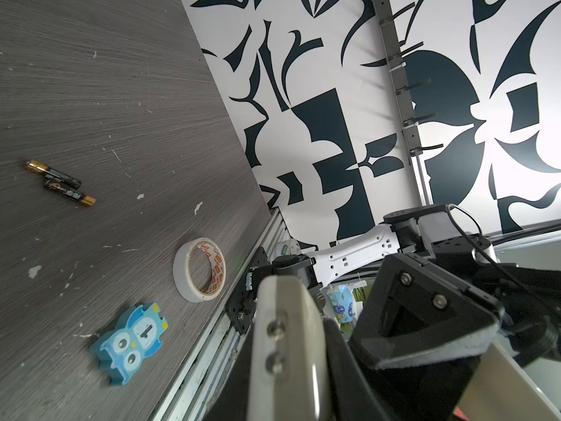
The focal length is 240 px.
(1) how far away is the metal rail at column 201, row 349 from the tape roll at column 200, row 269
Tell me briefly.
Solution: ~11.2 centimetres
(2) Out of the spot at pixel column 199, row 399 and the blue owl tile at column 129, row 337, which is closer in? Tell me briefly.
Solution: The blue owl tile at column 129, row 337, it seems.
(3) What depth does the camera see the metal rail at column 201, row 349 at? Answer in a sentence.
Solution: I'd estimate 36.9 centimetres.
(4) What is the depth value of the tape roll at column 200, row 269? Tell me briefly.
Solution: Roughly 40.3 centimetres.
(5) Report the depth value at the spot at pixel column 328, row 48. Tell me briefly.
Solution: 58.5 centimetres, roughly.
(6) What depth does the camera see the spot at pixel column 253, row 271 at? Tell me briefly.
Solution: Roughly 51.1 centimetres from the viewpoint.
